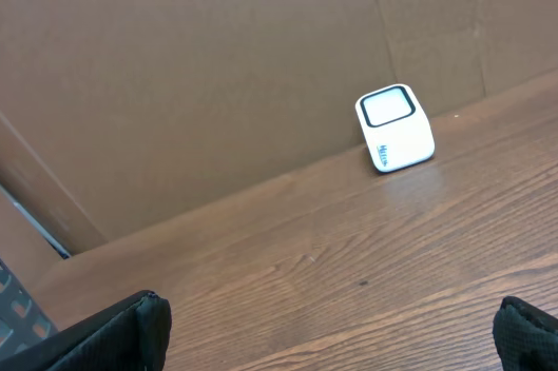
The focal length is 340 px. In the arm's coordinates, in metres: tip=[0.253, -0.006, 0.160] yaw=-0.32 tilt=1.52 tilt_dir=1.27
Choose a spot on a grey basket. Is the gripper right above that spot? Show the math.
Grey basket: at (22, 327)
Spot straight below the gripper: below the image
Gap right in the image ≈ -0.229 m
Gap up in the image ≈ 0.085 m
Image right, in the arm's axes = (cos(yaw), sin(yaw)) = (cos(-0.32), sin(-0.32)) = (0.949, -0.315)
Image up, in the arm's axes = (-sin(yaw), cos(yaw)) = (0.315, 0.949)
Move = gap right · image right + gap up · image up = -0.229 · (0.949, -0.315) + 0.085 · (0.315, 0.949) = (-0.191, 0.153) m
New position = tip + move = (0.253, -0.006) + (-0.191, 0.153) = (0.062, 0.147) m
Distance to move = √((-0.191)² + 0.153²) = 0.245 m
Lined up (within 0.02 m)? 0.245 ≥ 0.02, so no
